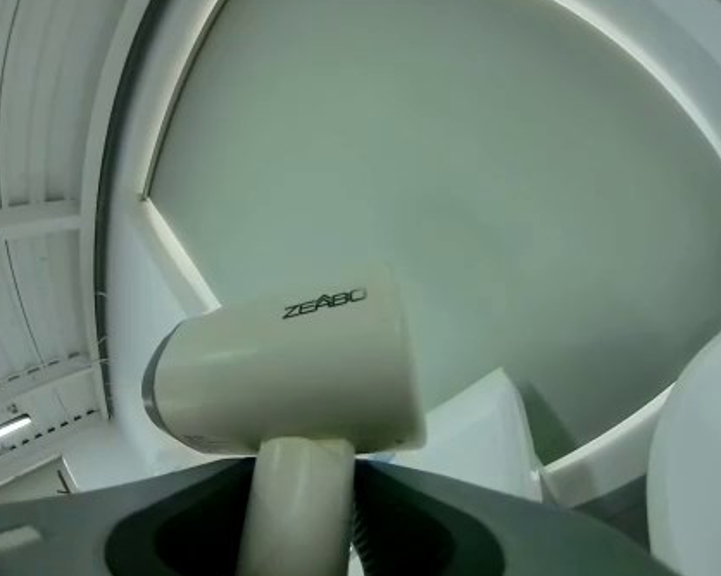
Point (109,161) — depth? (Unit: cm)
108.6 cm
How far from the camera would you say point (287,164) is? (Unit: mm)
800 mm
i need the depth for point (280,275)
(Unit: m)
0.878 m
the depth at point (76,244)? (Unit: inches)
46.7 in
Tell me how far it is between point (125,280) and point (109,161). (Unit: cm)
75.6 cm
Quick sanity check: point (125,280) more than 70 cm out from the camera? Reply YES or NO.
YES
